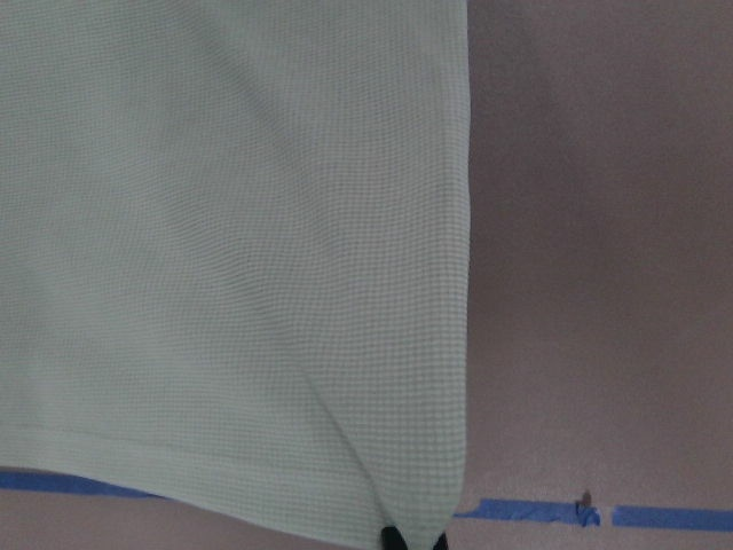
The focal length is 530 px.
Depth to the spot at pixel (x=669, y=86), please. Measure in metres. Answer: Approximately 0.223 m
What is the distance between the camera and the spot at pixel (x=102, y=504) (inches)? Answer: Approximately 10.5 in
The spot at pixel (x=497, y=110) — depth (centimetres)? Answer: Approximately 23.2 cm
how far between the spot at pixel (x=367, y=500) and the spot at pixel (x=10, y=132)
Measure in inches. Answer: Approximately 9.4 in
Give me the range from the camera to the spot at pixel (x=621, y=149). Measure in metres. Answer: Approximately 0.228 m
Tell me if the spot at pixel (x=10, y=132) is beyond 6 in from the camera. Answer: Yes
